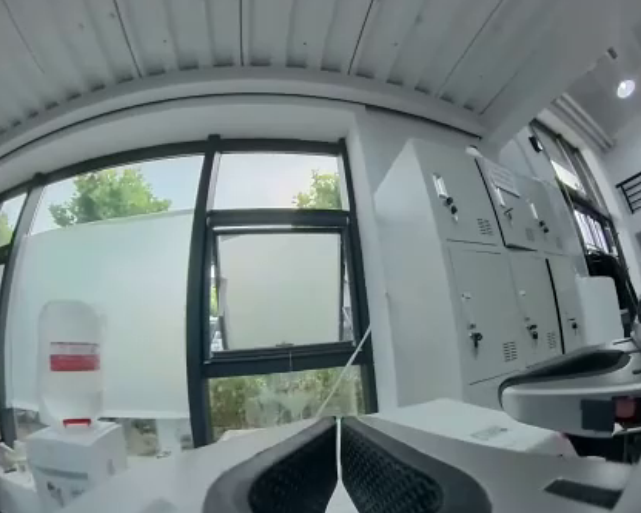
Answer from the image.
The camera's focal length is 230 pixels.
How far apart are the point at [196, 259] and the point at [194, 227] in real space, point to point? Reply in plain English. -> That's roughly 0.7 ft.
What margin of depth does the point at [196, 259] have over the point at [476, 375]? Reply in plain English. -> Approximately 2.2 ft.
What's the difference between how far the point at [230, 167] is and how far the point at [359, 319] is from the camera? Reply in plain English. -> It's 1.2 ft farther away.
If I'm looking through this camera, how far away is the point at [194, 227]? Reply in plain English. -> About 4.2 ft.
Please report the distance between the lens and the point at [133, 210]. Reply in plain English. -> Estimated at 4.5 ft.
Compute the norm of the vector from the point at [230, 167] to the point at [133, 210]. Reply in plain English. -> 2.4 ft
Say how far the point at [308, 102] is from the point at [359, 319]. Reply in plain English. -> Straight line: 4.7 ft.
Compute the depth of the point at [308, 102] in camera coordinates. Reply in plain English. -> It's roughly 4.8 ft from the lens.
